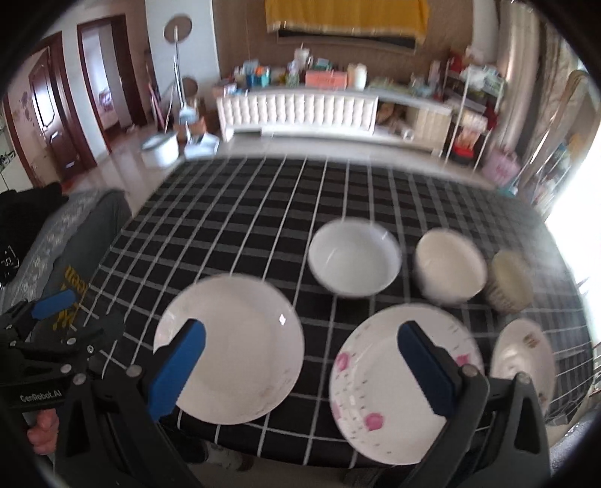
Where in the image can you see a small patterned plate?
[523, 356]

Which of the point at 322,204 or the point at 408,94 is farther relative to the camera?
the point at 408,94

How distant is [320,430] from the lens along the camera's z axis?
0.19m

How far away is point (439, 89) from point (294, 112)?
1.20 meters

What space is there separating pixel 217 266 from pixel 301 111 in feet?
4.82

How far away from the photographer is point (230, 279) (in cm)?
27.9

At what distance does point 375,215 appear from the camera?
1.279 feet

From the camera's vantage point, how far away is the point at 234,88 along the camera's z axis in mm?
1261

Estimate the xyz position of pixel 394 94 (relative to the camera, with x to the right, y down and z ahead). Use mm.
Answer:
(627, -1075, 1174)

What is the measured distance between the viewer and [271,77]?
124.3 centimetres

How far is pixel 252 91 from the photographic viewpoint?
4.165 ft

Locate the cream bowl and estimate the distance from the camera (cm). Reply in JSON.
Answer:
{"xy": [448, 266], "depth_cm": 29.1}

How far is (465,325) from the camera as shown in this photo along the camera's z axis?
0.828 ft

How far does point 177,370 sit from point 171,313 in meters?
0.21

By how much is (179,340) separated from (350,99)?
1648mm

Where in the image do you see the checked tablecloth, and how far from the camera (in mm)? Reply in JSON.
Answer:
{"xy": [263, 195], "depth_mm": 434}

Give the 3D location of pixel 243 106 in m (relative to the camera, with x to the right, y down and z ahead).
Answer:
(-0.415, -1.067, 1.371)

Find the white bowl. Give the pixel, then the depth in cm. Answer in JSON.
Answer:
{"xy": [355, 257], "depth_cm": 30.6}

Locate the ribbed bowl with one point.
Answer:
[510,279]

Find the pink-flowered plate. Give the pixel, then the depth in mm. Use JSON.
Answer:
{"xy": [398, 386], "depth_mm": 210}

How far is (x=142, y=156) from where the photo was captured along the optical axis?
4.239 ft

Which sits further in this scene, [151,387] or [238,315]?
[238,315]

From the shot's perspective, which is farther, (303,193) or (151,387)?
(303,193)
